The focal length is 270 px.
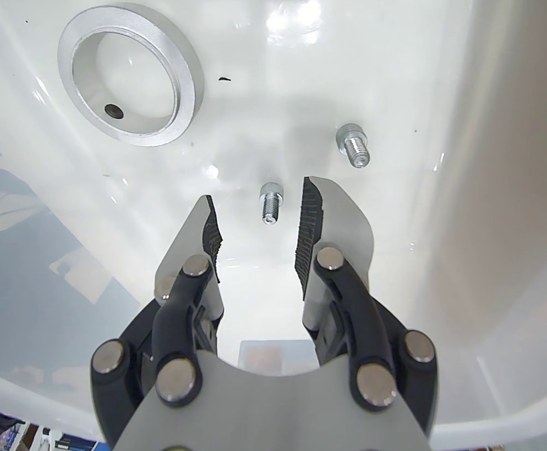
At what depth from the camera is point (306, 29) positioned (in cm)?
8.5

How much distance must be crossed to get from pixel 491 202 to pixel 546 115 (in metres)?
0.04

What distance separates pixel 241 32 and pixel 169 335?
0.10 meters

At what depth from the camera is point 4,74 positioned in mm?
100

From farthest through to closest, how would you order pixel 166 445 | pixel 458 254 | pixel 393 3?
pixel 458 254 → pixel 393 3 → pixel 166 445

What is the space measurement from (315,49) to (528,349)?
135mm

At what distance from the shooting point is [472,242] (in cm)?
12.2

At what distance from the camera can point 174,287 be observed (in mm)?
82

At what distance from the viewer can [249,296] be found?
22.3 cm

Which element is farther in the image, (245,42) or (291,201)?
(291,201)

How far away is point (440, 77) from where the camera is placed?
94 millimetres

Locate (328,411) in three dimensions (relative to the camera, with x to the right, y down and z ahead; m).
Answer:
(0.011, 0.038, 0.056)

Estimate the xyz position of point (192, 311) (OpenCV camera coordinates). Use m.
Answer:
(-0.024, 0.024, 0.076)

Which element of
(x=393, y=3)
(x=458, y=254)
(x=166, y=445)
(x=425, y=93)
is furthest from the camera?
(x=458, y=254)

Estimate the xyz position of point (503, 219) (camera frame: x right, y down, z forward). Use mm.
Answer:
(90, -2, 98)

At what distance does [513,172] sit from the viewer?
0.294 feet

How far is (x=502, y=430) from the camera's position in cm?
10.4

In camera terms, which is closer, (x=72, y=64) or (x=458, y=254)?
(x=72, y=64)

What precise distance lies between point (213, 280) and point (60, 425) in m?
0.10

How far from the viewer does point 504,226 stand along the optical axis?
9.8 cm

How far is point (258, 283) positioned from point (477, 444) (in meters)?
0.15

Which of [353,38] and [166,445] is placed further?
[353,38]

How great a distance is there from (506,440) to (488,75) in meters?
0.15
